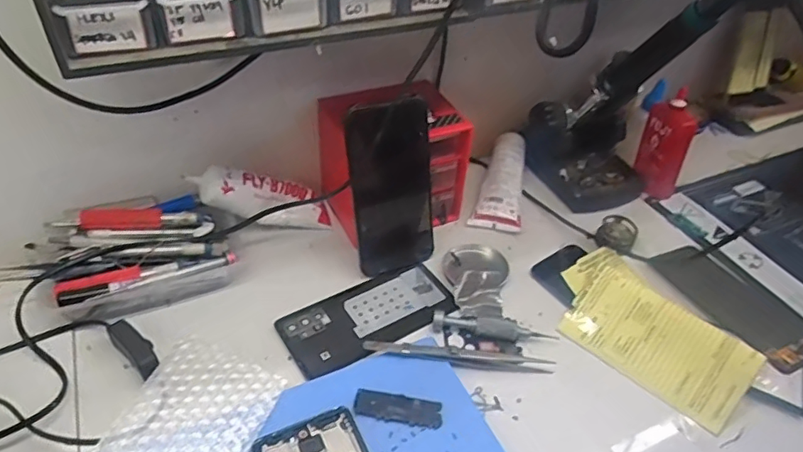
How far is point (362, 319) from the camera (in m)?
0.505
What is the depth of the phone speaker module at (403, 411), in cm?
42.6
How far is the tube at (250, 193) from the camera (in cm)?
55.9
